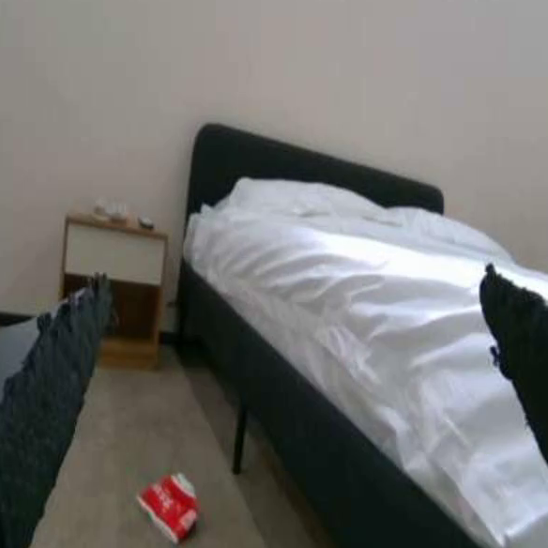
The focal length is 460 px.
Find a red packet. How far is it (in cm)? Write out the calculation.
Pixel: (168, 502)
Opposite edges: (157, 483), (192, 529)
Size in pixels = sqrt((192 - 157)**2 + (529 - 483)**2) = 58 px
True size ~ 13.9 cm
Distance = focal length * true size / size in pixels = 460 * 13.9 / 58 = 110.2 cm
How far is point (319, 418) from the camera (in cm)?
87.9
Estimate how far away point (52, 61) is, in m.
1.905
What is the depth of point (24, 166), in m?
1.936
